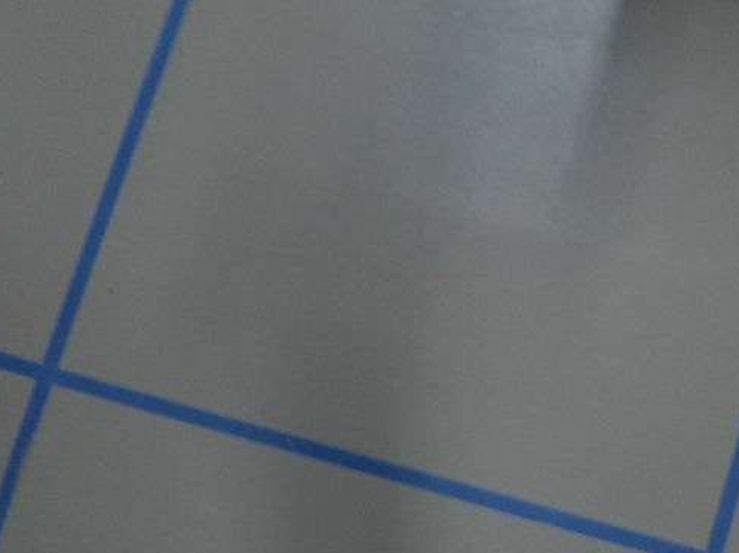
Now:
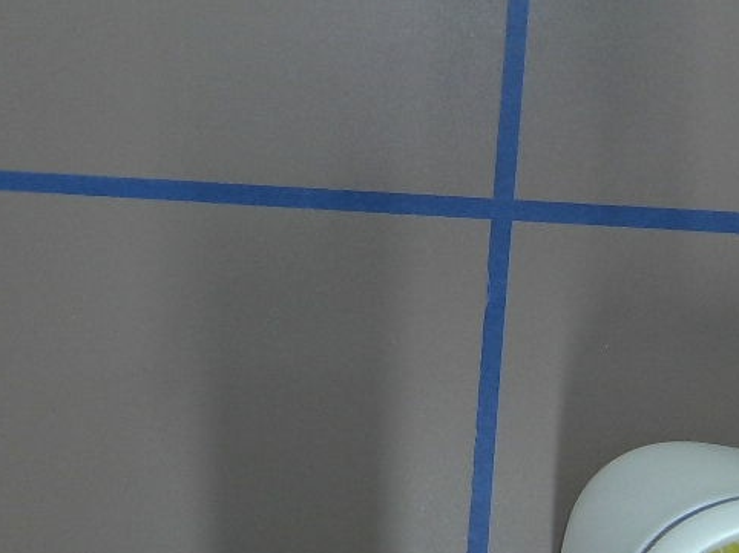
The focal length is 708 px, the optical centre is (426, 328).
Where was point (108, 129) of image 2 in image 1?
[398, 424]
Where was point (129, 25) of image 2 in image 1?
[436, 343]
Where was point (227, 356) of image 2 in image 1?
out of view
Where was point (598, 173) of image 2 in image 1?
out of view
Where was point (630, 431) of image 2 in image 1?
out of view
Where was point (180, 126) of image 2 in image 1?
[460, 436]
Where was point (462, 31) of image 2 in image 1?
[711, 414]
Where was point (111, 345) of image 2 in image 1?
out of view
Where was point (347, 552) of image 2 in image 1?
out of view
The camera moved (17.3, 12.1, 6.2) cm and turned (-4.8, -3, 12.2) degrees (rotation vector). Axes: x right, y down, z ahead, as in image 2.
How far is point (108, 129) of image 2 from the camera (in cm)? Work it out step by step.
In image 1: (398, 424)
Lens distortion: small
Corrected for the turn = (398, 424) rotated by (4.8, 3, -12.2) degrees = (449, 364)
Parallax in x = 449 − 108 = 341 px
Pixels from centre = 449 − 426 = 23 px
Depth = (focal length × move right − pixels from centre × move ahead) ÷ parallax = (708 × 17.3 − 23 × 6.2) ÷ 341 = (12248.4 − 142.6) ÷ 341 = 12105.8 ÷ 341 = 35.5 cm
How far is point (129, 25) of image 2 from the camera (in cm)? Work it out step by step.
In image 1: (436, 343)
Lens distortion: small
Corrected for the turn = (436, 343) rotated by (4.8, 3, -12.2) degrees = (470, 278)
Parallax in x = 470 − 129 = 341 px
Pixels from centre = 470 − 426 = 44 px
Depth = (focal length × move right − pixels from centre × move ahead) ÷ parallax = (708 × 17.3 − 44 × 6.2) ÷ 341 = (12248.4 − 272.8) ÷ 341 = 11975.6 ÷ 341 = 35.1 cm
